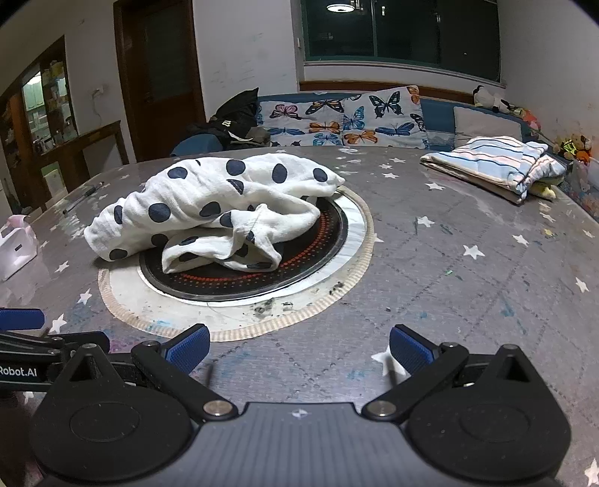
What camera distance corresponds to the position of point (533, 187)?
13.63 inches

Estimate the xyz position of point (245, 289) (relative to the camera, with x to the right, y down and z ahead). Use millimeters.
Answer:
(-40, 23, 209)

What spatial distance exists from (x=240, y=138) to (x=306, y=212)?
1301 millimetres

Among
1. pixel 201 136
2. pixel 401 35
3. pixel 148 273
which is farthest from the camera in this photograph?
pixel 401 35

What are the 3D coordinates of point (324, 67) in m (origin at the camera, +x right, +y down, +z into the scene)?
(0.239, -1.684, 2.046)

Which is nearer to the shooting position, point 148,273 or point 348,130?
point 148,273

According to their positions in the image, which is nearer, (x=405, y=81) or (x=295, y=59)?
(x=295, y=59)

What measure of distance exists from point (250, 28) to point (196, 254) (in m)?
2.010

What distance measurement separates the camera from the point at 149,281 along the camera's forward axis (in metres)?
0.219

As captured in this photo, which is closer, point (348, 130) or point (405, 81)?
point (348, 130)

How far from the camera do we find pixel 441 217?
0.290 m

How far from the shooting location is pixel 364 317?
0.605 feet

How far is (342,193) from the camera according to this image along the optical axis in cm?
33.6

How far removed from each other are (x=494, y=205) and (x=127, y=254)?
458 mm

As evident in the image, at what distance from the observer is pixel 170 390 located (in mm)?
62

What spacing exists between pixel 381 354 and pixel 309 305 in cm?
6.1

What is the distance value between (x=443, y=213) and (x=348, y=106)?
158.5cm

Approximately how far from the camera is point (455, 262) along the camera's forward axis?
0.742ft

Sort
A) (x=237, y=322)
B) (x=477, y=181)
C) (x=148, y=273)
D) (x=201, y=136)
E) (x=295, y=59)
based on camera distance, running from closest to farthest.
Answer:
(x=237, y=322)
(x=148, y=273)
(x=477, y=181)
(x=201, y=136)
(x=295, y=59)

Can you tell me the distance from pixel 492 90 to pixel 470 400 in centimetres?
319.8

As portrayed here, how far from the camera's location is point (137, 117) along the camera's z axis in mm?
1850

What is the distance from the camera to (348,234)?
0.264 meters

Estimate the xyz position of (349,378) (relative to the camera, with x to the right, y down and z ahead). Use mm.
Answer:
(29, 68, 148)
